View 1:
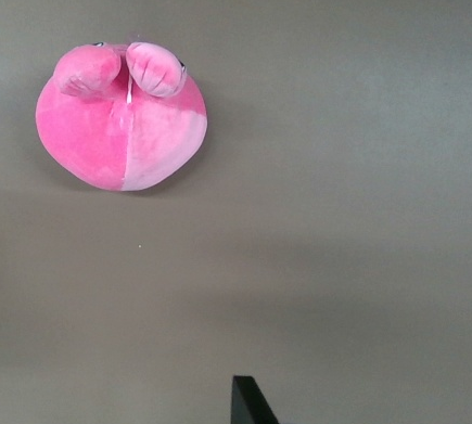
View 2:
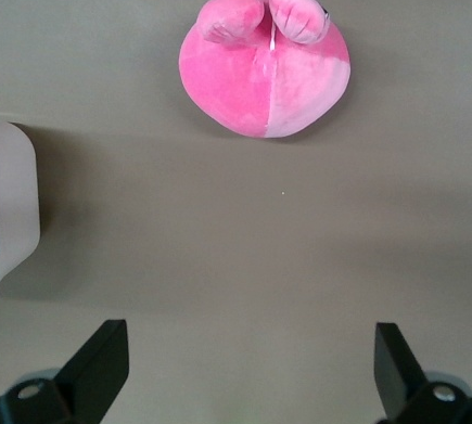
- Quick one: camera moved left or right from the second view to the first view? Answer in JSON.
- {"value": "right"}
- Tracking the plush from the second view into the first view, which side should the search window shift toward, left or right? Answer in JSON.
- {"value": "left"}
